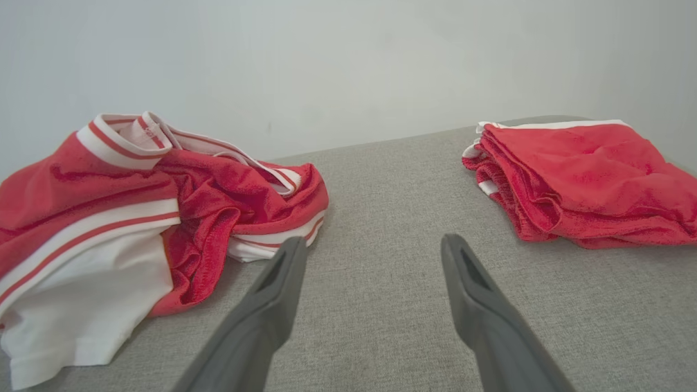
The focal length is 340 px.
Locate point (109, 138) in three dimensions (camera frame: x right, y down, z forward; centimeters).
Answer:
(-12.6, -2.9, 19.4)

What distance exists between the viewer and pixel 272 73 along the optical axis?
570 mm

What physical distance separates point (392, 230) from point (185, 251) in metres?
0.15

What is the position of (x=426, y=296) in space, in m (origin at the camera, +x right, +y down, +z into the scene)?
(0.049, 0.063, 0.203)

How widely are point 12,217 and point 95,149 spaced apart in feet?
0.21

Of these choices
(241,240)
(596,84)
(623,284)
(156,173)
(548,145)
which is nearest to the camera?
(623,284)

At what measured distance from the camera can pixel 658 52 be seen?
522 mm

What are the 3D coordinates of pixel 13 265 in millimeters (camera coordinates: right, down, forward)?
(-186, 39, 196)

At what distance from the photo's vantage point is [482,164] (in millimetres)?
291

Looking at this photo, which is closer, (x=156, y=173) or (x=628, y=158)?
(x=156, y=173)

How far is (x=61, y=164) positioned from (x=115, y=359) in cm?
11.9

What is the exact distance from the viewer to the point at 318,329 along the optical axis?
0.651 ft

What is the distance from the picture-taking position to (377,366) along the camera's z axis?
17.2 cm

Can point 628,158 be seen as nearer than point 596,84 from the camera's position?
Yes

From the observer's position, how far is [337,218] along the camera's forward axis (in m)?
0.29

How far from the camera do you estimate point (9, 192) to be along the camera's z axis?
8.34 inches

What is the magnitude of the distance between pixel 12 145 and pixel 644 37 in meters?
1.08

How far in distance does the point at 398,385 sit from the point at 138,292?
0.17 meters

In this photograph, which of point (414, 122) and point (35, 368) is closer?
point (35, 368)

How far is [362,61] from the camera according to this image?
0.56 meters

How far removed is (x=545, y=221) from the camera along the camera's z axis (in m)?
0.20

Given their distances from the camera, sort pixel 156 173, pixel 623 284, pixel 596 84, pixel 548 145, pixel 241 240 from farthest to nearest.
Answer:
1. pixel 596 84
2. pixel 548 145
3. pixel 241 240
4. pixel 156 173
5. pixel 623 284

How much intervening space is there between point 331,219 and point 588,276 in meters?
0.20
